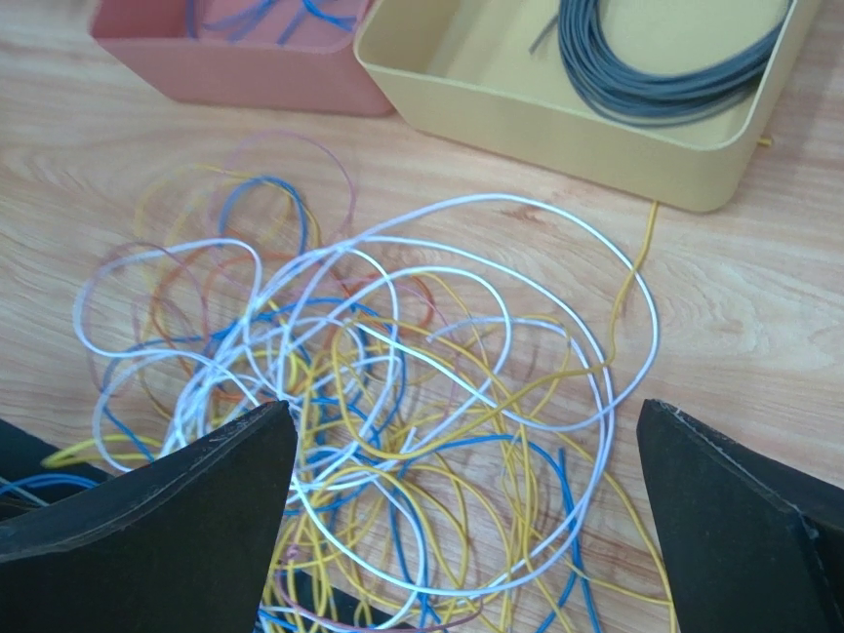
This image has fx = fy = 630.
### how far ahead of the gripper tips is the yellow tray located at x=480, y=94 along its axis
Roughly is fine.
around 0.17m

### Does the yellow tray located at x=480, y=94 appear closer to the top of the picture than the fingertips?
yep

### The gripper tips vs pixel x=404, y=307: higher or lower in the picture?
lower

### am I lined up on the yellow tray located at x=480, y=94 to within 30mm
yep

